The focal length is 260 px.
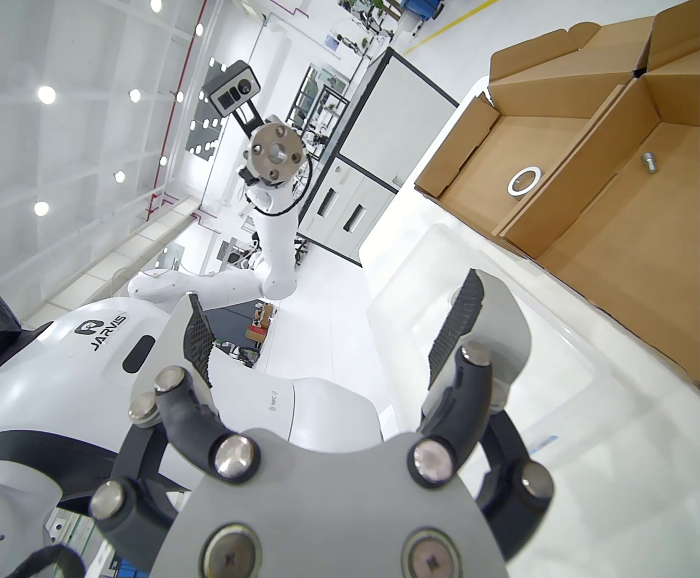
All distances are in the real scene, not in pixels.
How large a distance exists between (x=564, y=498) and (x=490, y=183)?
457 millimetres

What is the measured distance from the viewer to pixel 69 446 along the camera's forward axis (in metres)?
0.289

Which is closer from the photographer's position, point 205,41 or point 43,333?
point 43,333

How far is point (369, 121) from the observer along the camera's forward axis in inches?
35.56

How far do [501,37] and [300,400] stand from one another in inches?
117.23

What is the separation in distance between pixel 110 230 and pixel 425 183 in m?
6.787

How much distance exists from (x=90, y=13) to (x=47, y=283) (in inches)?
168.81

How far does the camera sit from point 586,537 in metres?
0.179

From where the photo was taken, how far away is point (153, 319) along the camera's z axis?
433 mm

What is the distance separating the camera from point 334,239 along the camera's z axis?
109.4cm

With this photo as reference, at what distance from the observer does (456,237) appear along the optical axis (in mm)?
376

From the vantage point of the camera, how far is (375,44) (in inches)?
182.35

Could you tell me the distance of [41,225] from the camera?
394.5 cm

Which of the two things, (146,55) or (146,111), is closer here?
(146,55)

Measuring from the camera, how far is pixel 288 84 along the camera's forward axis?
542.1cm

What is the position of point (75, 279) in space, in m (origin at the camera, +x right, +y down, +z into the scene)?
(-5.042, -0.003, 4.966)

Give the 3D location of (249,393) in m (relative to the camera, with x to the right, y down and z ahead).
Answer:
(-0.148, 0.195, 0.450)

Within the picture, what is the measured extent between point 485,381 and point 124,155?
265.80 inches

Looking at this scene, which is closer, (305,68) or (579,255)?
(579,255)

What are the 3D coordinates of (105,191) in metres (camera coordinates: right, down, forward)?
(-4.345, -1.686, 4.848)

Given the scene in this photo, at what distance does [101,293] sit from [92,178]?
2189 mm

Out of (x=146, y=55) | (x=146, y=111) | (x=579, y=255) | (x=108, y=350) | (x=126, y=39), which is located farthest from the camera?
(x=146, y=111)

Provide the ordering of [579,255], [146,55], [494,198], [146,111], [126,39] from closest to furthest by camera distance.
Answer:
[579,255] < [494,198] < [126,39] < [146,55] < [146,111]
